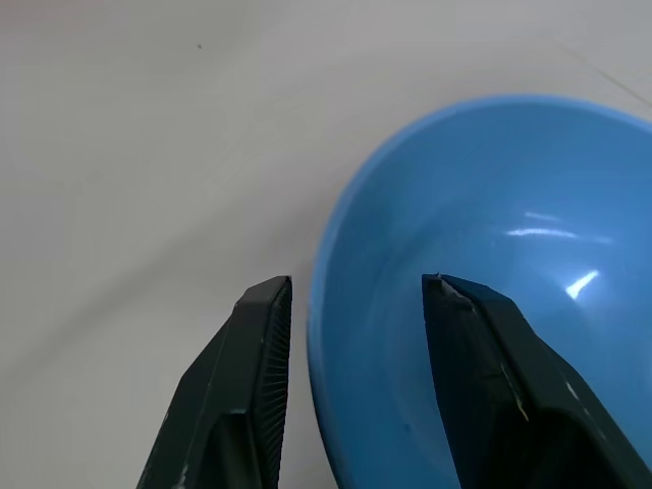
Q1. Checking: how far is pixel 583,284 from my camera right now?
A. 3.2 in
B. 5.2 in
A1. B.

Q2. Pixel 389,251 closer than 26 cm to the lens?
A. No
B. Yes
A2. B.

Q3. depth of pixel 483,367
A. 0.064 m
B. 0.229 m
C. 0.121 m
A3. A.

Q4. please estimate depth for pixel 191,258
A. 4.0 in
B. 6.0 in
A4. B.

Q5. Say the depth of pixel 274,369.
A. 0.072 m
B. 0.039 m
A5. A.

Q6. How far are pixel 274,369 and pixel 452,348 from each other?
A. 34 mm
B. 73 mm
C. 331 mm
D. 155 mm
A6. A.

